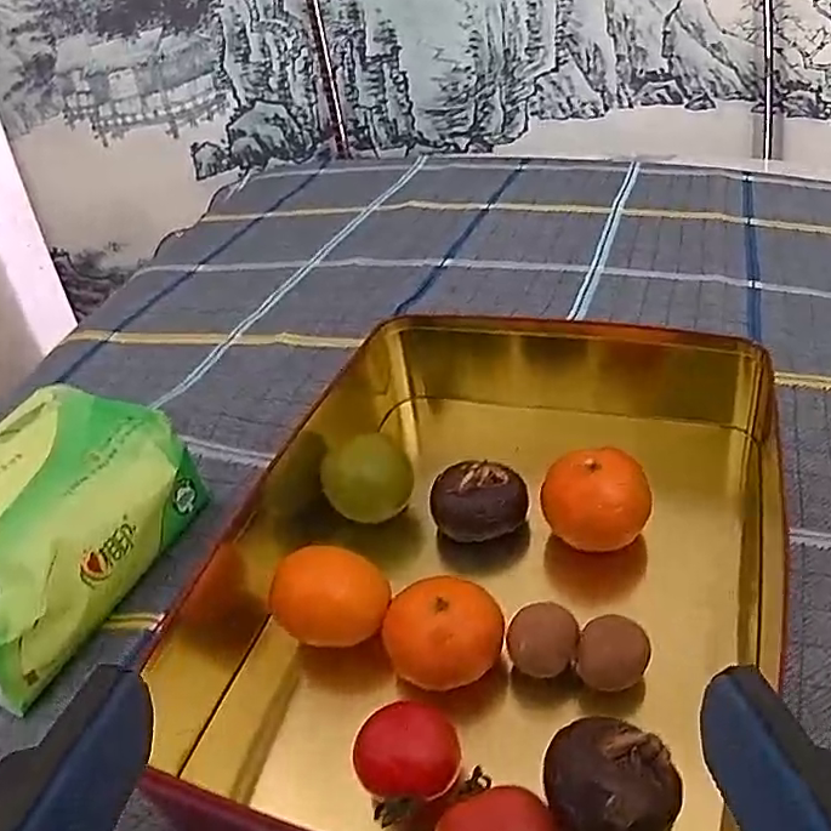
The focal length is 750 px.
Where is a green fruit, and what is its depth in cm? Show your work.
Pixel: (366, 472)
Opposite edges: (330, 504), (404, 455)
Size in pixels = sqrt((404 - 330)**2 + (504 - 455)**2) = 89 px
Physical size ~ 3.5 cm
Distance = focal length * physical size / size in pixels = 750 * 3.5 / 89 = 29.5 cm
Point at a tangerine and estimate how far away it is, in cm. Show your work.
Pixel: (440, 626)
Opposite edges: (387, 653), (501, 611)
Size in pixels = sqrt((501 - 387)**2 + (653 - 611)**2) = 121 px
Physical size ~ 3.8 cm
Distance = focal length * physical size / size in pixels = 750 * 3.8 / 121 = 23.6 cm
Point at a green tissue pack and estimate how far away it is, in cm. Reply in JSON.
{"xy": [56, 511], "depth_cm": 26.3}
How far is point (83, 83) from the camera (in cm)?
79.9
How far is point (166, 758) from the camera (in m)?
0.216
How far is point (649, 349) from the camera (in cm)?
31.2
